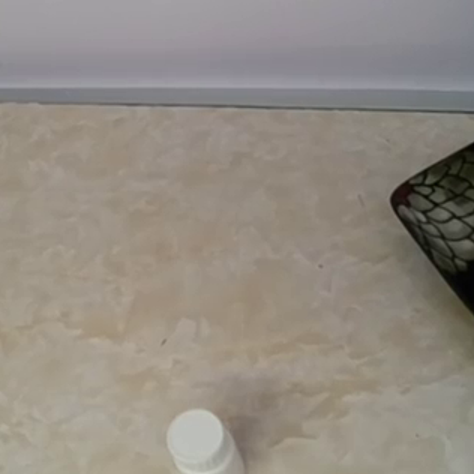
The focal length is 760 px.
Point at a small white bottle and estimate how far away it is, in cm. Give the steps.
Pixel: (201, 444)
Edges: (177, 469), (232, 441)
Span in pixels = √((232 − 177)² + (469 − 441)²) = 62 px
Actual span ≈ 3.1 cm
Distance = focal length × actual span ÷ span in pixels = 760 × 3.1 ÷ 62 = 38.0 cm
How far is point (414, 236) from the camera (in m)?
0.457
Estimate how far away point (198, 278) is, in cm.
50.6
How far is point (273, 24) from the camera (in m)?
0.587
